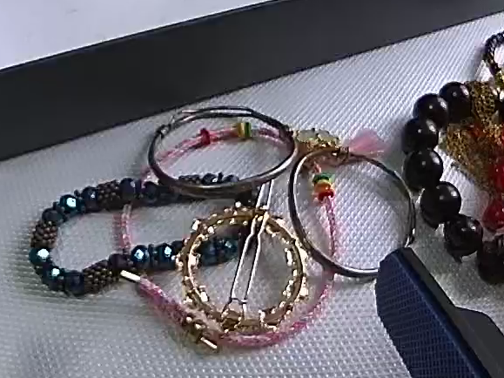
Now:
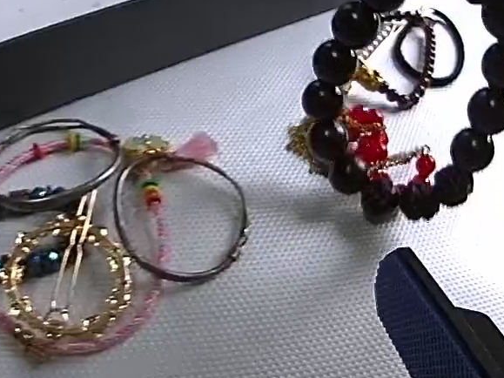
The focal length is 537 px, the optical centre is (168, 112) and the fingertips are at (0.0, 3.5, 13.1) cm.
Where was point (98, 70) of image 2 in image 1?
[268, 60]
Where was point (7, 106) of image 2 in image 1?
[175, 88]
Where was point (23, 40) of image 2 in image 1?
[191, 25]
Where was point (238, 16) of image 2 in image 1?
[395, 18]
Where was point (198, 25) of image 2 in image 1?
[358, 24]
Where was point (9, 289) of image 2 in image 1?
[185, 277]
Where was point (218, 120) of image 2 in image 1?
[383, 118]
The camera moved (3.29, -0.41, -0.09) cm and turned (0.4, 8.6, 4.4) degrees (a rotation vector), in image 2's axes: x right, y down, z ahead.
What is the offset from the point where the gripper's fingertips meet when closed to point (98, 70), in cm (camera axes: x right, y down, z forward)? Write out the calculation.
Same point in image 1: (268, 60)
Lens distortion: small
With the camera's turn undone = (268, 60) rotated by (-0.4, -8.6, -4.4) degrees = (182, 60)
Shift in x = 182 - 98 = 84 px
Pixels from centre = 182 - 168 = 14 px
Depth = (focal length * move right - pixels from centre * move ahead) / shift = (537 * 3.29 - 14 * (-0.09)) / 84 = (1766.73 - (-1.26)) / 84 = 1767.99 / 84 = 21.0 cm
Right of the camera = (x - centre x) * depth / focal length = (98 - 168) * 21.0 / 537 = -2.7 cm
Down from the camera = (y - centre y) * depth / focal length = (70 - 112) * 21.0 / 537 = -1.6 cm
From the fingertips = (right, down, depth) - fingertips = (-2.7, -1.6, 21.0) - (0.0, 3.5, 13.1) = (-2.7, -5.1, 7.9) cm
Would the fingertips close on that exact spot? no
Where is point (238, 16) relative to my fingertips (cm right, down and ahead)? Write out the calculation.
Same point in image 1: (395, 18)
Lens distortion: too large to triangulate
Estimated depth: about 22.8 cm
Right of the camera = (x - centre x) * depth / focal length = (238 - 168) * 22.8 / 537 = 3.0 cm
Down from the camera = (y - centre y) * depth / focal length = (16 - 112) * 22.8 / 537 = -4.1 cm
From the fingertips = (right, down, depth) - fingertips = (3.0, -4.1, 22.8) - (0.0, 3.5, 13.1) = (3.0, -7.6, 9.7) cm
Would the fingertips close on that exact spot? no
